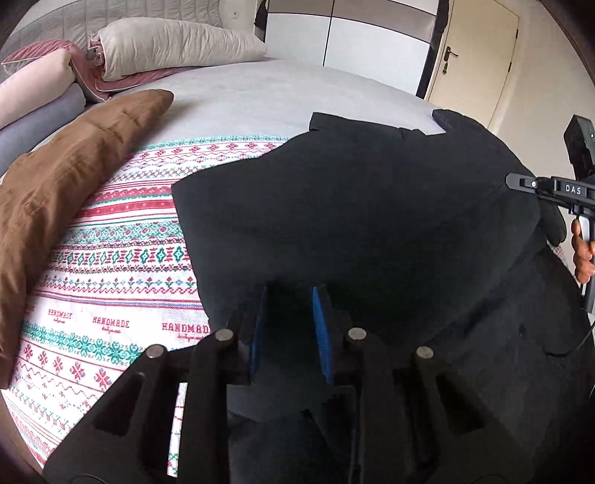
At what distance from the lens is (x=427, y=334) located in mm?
119

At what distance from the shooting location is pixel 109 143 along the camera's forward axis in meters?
0.226

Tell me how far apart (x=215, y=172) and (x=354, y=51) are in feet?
7.035

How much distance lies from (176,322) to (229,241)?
7.0 cm

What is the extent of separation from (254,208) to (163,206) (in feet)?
0.372

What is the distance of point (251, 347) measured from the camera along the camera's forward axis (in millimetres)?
73

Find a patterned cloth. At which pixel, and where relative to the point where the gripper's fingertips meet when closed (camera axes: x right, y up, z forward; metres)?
[112, 261], offset (-0.158, 0.015, 0.029)

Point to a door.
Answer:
[476,56]

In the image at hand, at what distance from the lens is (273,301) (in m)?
0.128

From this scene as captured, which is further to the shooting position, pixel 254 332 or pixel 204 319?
pixel 204 319

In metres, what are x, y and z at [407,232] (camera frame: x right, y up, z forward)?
(0.087, 0.005, 0.153)

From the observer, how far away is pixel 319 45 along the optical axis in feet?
5.127

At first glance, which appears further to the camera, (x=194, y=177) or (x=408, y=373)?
(x=194, y=177)

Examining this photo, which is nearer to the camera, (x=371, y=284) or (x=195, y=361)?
(x=195, y=361)

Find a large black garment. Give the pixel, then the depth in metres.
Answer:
(372, 205), 0.167 metres

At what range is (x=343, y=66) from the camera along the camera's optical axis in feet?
5.342

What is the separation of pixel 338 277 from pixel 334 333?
2.31 inches

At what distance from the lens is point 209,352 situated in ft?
0.218

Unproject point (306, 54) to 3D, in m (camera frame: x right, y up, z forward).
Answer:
(0.167, 1.791, 1.687)

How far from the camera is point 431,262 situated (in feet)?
0.457

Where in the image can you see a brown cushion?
(67,179)
